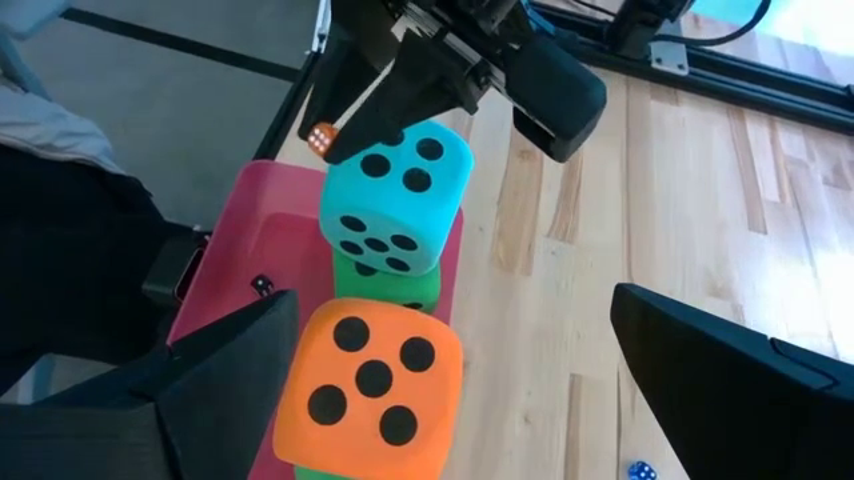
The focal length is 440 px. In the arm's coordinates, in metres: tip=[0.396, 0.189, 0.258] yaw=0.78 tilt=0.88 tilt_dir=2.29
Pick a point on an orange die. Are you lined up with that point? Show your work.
Orange die: at (368, 382)
Where the gripper would land if lowered vertically: (430, 391)
Error right in the picture ≈ -0.028 m
Error up in the picture ≈ 0.003 m
Picture right, in the arm's axes = (cos(yaw), sin(yaw)) = (cos(0.78), sin(0.78)) = (0.711, 0.703)
Picture up, in the arm's axes = (-sin(yaw), cos(yaw)) = (-0.703, 0.711)
Move = error right × picture right + error up × picture up = -0.028 × (0.711, 0.703) + 0.003 × (-0.703, 0.711) = (-0.022, -0.018) m
Goal = tip + move = (0.396, 0.189) + (-0.022, -0.018) = (0.374, 0.171) m
Distance to move = √((-0.022)² + (-0.018)²) = 0.028 m
Lined up (within 0.02 m)? 0.028 ≥ 0.02, so no
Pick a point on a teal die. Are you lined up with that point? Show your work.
Teal die: at (396, 195)
Where the gripper would land if lowered vertically: (430, 391)
Error right in the picture ≈ -0.018 m
Error up in the picture ≈ 0.105 m
Picture right, in the arm's axes = (cos(yaw), sin(yaw)) = (cos(0.78), sin(0.78)) = (0.711, 0.703)
Picture up, in the arm's axes = (-sin(yaw), cos(yaw)) = (-0.703, 0.711)
Move = error right × picture right + error up × picture up = -0.018 × (0.711, 0.703) + 0.105 × (-0.703, 0.711) = (-0.087, 0.062) m
Goal = tip + move = (0.396, 0.189) + (-0.087, 0.062) = (0.309, 0.251) m
Distance to move = √((-0.087)² + 0.062²) = 0.107 m
Lined up (within 0.02 m)? 0.107 ≥ 0.02, so no
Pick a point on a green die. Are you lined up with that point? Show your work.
Green die: at (387, 286)
Where the gripper would land if lowered vertically: (430, 391)
Error right in the picture ≈ -0.023 m
Error up in the picture ≈ 0.085 m
Picture right, in the arm's axes = (cos(yaw), sin(yaw)) = (cos(0.78), sin(0.78)) = (0.711, 0.703)
Picture up, in the arm's axes = (-sin(yaw), cos(yaw)) = (-0.703, 0.711)
Move = error right × picture right + error up × picture up = -0.023 × (0.711, 0.703) + 0.085 × (-0.703, 0.711) = (-0.076, 0.044) m
Goal = tip + move = (0.396, 0.189) + (-0.076, 0.044) = (0.320, 0.233) m
Distance to move = √((-0.076)² + 0.044²) = 0.088 m
Lined up (within 0.02 m)? 0.088 ≥ 0.02, so no
